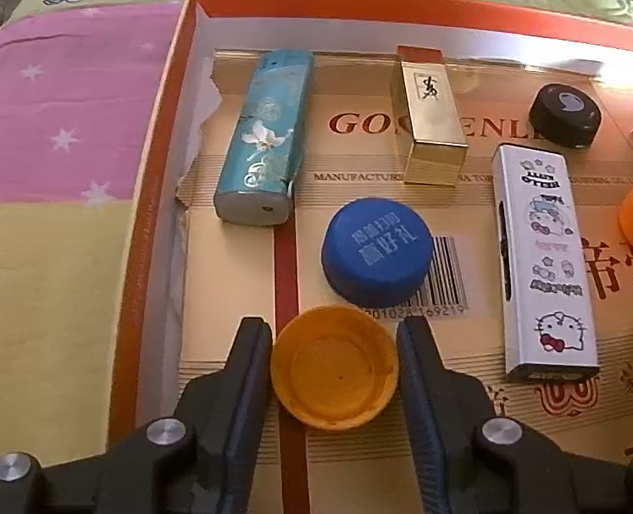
In this image, the depth of the yellow-orange cap located at <335, 369> is roughly 5 inches.
Comparing the gold box located at <429, 115> and the blue cap located at <378, 246>, the more distant object is the gold box.
The camera's distance to the spot at pixel <563, 103> is greater than its distance to the teal box located at <268, 136> by 1 inch.
The distance from the camera to the shallow orange-rimmed cardboard tray located at <158, 149> comes out to 5 inches.
From the viewpoint of this photo, the spot at pixel <508, 135> is 7 inches away.
Checking the spot at pixel <121, 58> against the spot at pixel <614, 334>, the farther from the camera turns out to be the spot at pixel <121, 58>.
The camera is separated from the spot at pixel <171, 319> by 5 inches.
